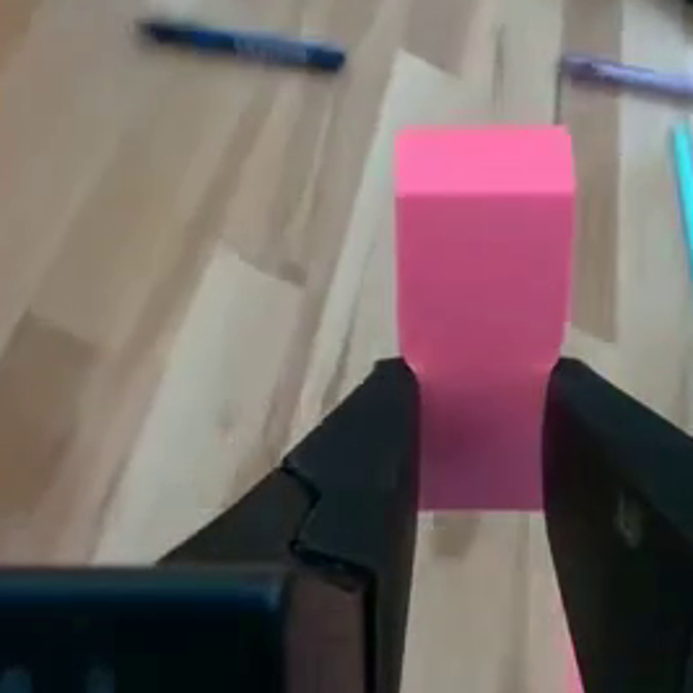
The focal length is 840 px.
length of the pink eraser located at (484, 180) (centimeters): 4.9
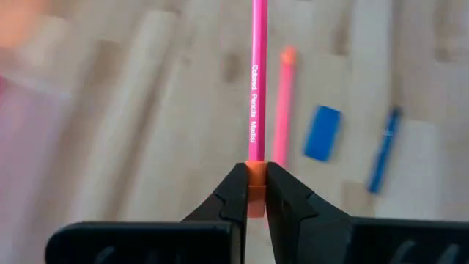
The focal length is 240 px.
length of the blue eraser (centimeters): 5.1
